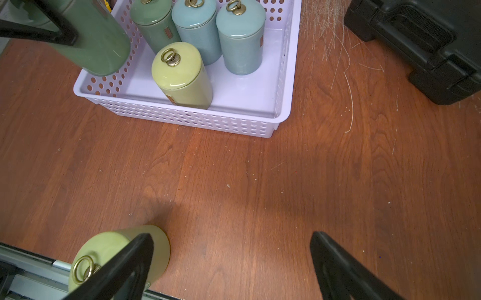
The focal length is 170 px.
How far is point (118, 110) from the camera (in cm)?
31.2
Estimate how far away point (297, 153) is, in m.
0.280
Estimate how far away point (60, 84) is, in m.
0.386
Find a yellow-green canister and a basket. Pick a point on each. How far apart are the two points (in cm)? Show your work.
Yellow-green canister: at (179, 74), depth ≈ 24.2 cm
Basket: at (249, 107), depth ≈ 31.3 cm
Offset across the image ≈ 11.2 cm
Depth offset = 31.3 − 24.2 = 7.1 cm
Total distance = √(offset across the image² + depth offset²) = √(11.2² + 7.1²) = 13.3 cm
